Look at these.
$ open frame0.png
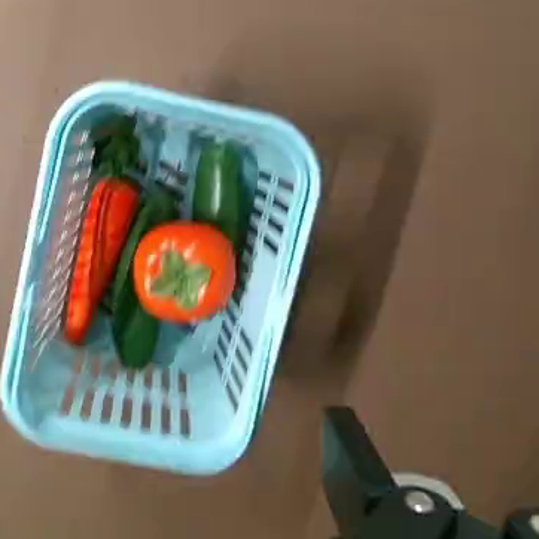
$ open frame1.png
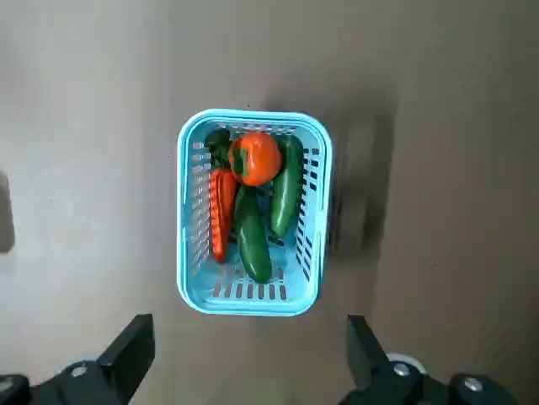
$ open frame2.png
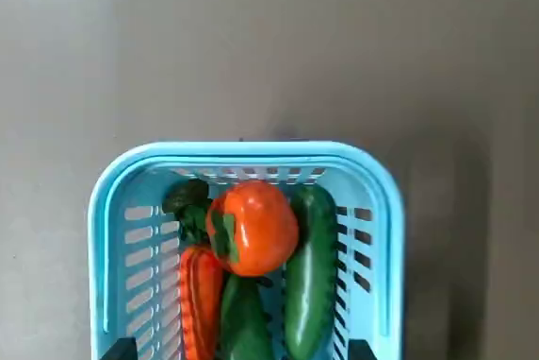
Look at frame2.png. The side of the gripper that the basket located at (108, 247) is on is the left.
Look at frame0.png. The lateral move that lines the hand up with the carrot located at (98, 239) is 7.4 centimeters to the left.
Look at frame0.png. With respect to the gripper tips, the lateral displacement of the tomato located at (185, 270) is 0.5 centimeters to the right.
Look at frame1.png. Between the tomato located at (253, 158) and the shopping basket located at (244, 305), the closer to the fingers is the shopping basket.
